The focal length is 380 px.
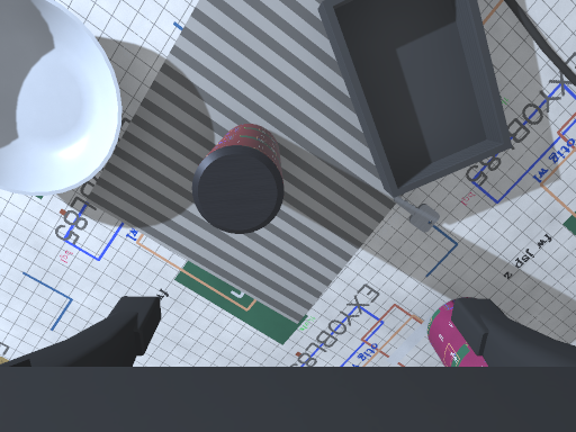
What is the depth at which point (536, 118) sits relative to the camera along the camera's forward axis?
34.3cm

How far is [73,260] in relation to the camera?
0.37 meters

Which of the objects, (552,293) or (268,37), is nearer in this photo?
(268,37)

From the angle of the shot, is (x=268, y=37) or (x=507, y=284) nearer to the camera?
(x=268, y=37)

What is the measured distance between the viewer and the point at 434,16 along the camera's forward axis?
309mm

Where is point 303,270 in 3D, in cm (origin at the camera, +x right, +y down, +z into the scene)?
(1.5, 5.5, 38.3)

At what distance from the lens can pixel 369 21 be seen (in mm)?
309

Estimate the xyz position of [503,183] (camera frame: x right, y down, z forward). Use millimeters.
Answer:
(206, -31, 362)

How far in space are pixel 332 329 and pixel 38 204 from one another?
1.026 ft

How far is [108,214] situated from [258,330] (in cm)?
19.0

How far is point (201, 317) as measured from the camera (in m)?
0.40

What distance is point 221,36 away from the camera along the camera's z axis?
1.018ft

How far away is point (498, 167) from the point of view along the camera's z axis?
1.170 feet

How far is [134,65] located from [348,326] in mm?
324

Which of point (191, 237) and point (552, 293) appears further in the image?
point (552, 293)

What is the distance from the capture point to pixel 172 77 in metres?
0.32

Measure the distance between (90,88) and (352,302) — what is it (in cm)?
31.4
